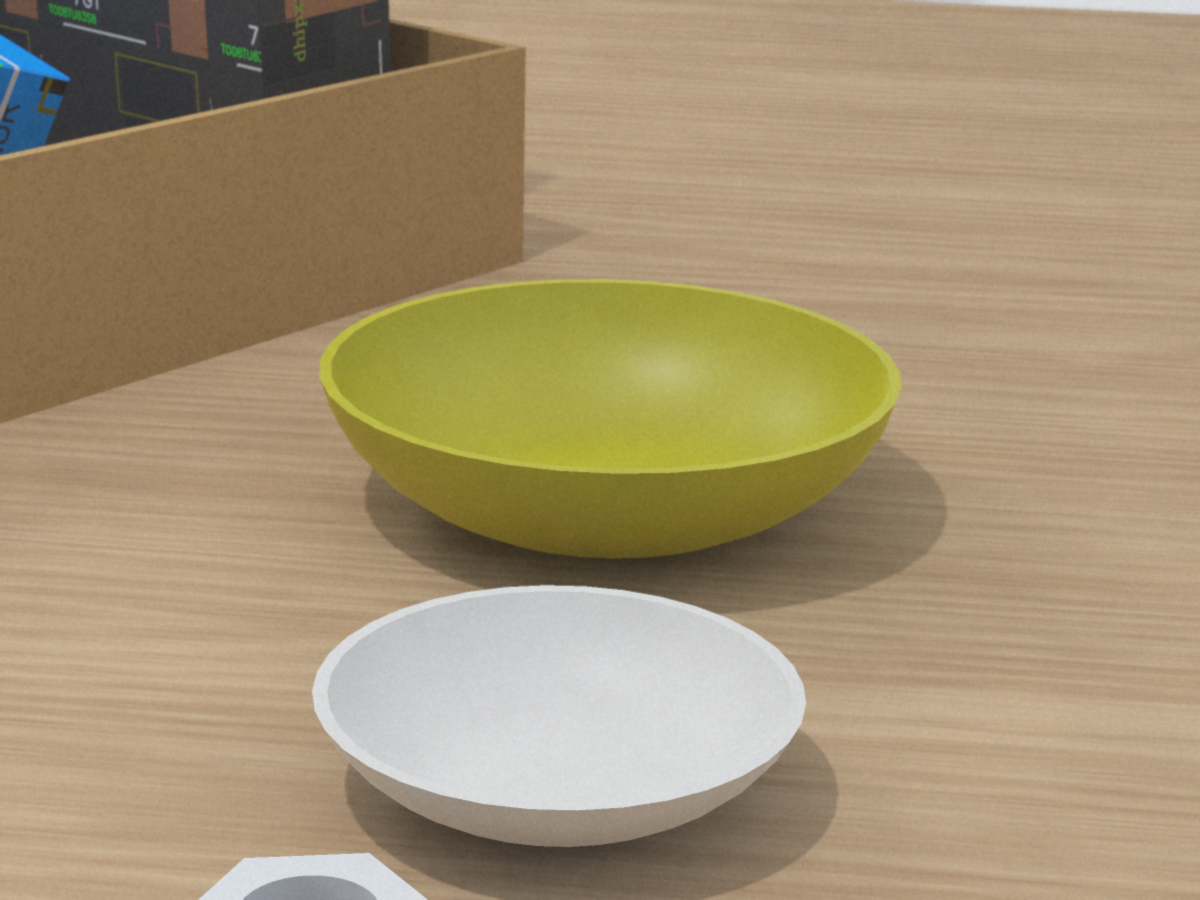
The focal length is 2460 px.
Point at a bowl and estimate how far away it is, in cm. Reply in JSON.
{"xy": [558, 711], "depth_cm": 53.0}
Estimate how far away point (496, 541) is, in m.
0.625
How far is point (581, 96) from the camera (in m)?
1.086
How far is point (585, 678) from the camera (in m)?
0.538
